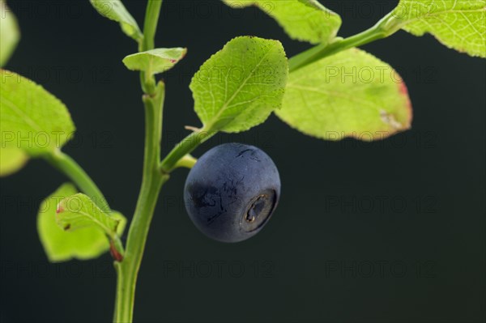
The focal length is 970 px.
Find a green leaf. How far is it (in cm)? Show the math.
Pixel: (347, 99)
Opposite edges: (285, 97), (408, 100)
Size in pixels = √((408 − 285)² + (100 − 97)²) = 123 px
Actual size ≈ 1.1 cm
Distance = focal length × actual size ÷ size in pixels = 970 × 1.1 ÷ 123 = 8.7 cm
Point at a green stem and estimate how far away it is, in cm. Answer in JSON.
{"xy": [346, 43], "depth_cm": 7.6}
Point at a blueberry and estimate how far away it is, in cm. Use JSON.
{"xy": [232, 192], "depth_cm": 7.6}
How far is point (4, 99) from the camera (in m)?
0.080
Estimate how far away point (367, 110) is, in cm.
8.5
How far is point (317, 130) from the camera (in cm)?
8.5
